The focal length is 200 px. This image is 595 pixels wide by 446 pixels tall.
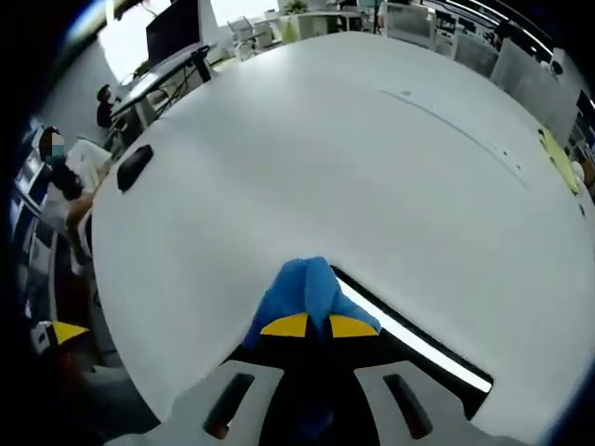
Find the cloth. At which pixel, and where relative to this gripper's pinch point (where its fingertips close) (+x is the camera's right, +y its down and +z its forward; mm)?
(301, 291), offset (-16, -16, -12)

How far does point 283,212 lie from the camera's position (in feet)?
0.582

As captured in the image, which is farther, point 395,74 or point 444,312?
point 395,74

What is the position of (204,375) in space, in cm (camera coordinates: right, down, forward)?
(-9.6, 13.6, 12.1)

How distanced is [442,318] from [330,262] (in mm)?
110

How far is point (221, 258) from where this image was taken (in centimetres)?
16.6

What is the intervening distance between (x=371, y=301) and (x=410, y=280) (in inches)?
1.52

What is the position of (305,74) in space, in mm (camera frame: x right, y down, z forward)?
(-9, -299, 300)

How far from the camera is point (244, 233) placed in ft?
0.568

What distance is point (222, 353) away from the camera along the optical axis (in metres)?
0.128

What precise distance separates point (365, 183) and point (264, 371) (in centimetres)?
17.1

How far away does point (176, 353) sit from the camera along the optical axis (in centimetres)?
13.0

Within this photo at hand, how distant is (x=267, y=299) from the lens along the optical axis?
120 mm

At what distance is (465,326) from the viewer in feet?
0.374

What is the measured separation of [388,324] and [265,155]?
0.208m

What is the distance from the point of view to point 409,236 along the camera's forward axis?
0.154 meters

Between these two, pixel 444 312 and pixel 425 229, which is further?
pixel 425 229

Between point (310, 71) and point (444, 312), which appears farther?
point (310, 71)
